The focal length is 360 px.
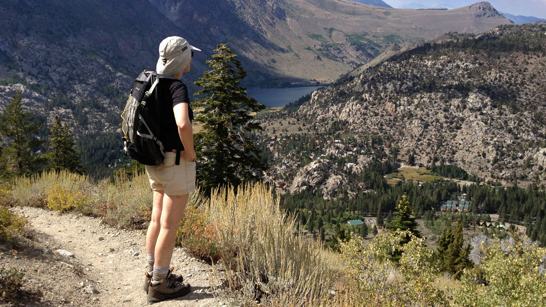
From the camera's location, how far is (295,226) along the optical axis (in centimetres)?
431

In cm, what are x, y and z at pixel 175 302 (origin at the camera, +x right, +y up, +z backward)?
(-92, -140, -342)

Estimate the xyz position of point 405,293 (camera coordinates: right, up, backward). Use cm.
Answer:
(140, -148, -384)

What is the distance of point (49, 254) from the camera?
416 cm

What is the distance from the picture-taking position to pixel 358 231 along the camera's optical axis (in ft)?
227

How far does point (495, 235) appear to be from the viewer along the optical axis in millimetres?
6062

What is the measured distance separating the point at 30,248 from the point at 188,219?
188 cm

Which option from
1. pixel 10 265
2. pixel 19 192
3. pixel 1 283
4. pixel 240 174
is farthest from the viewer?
pixel 240 174

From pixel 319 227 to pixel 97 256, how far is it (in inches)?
2512

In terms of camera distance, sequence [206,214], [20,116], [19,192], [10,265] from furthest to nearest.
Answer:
[20,116] → [19,192] → [206,214] → [10,265]

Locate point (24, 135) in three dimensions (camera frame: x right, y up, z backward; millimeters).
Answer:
(-20642, 1486, -30125)

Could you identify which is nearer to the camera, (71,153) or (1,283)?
(1,283)

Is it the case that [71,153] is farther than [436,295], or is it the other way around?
[71,153]

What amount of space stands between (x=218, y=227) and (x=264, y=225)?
0.63 m

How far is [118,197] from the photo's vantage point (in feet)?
21.4

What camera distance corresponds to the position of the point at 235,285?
11.5ft

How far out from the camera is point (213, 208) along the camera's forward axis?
4.72 m

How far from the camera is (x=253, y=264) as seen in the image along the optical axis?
3.63 m

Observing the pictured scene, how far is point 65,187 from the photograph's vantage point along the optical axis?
7.56m

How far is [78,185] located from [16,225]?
11.8ft

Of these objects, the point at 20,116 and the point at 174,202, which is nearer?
the point at 174,202

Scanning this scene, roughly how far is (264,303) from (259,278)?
0.21 meters

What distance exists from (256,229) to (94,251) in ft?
8.49
